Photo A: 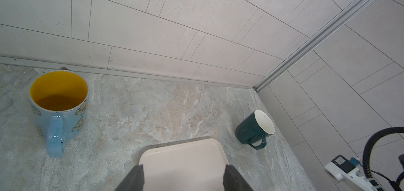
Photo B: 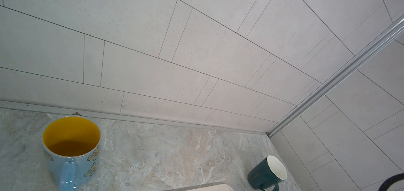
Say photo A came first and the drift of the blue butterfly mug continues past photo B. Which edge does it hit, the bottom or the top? The bottom
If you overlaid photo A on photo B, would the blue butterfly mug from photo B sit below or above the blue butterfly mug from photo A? Below
